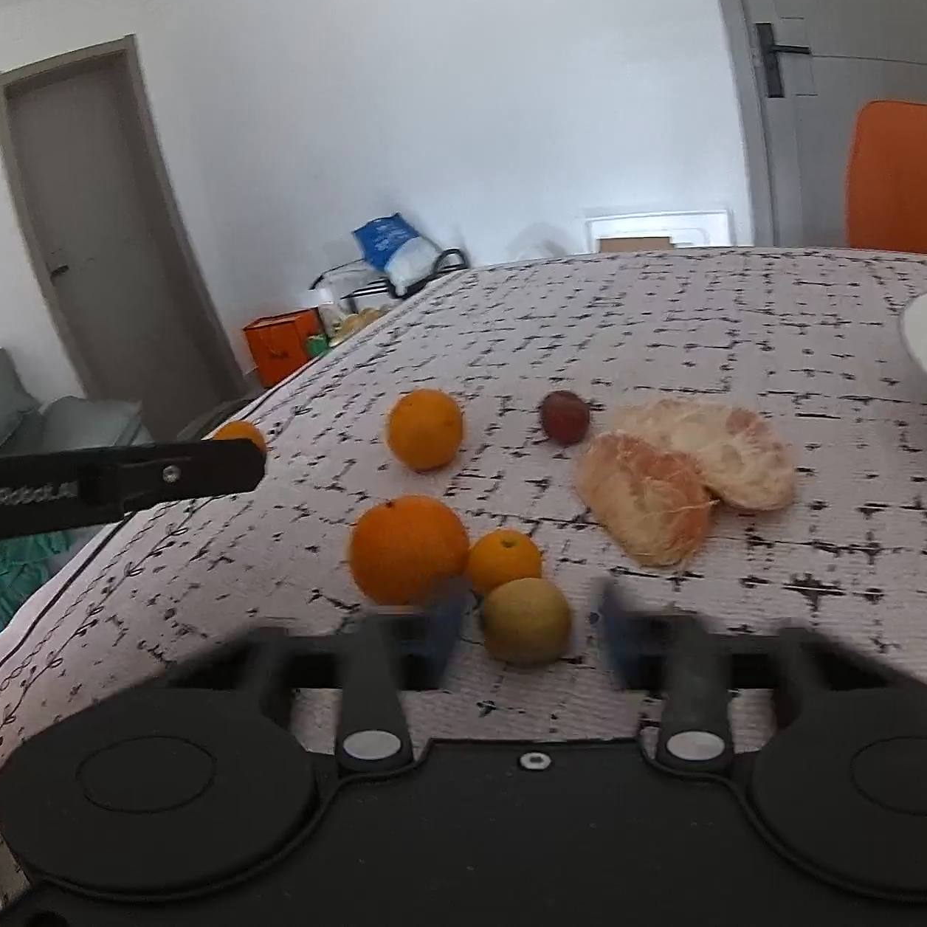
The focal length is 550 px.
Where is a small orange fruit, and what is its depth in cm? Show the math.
Location: (407, 545)
Edges: (348, 549), (468, 551)
Size in pixels = sqrt((468 - 348)**2 + (551 - 549)**2) = 120 px
Actual size ~ 4.1 cm
Depth = focal length * actual size / size in pixels = 550 * 4.1 / 120 = 18.8 cm
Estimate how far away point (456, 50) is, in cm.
145.9
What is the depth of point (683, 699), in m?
0.067
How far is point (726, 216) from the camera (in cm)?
148.2
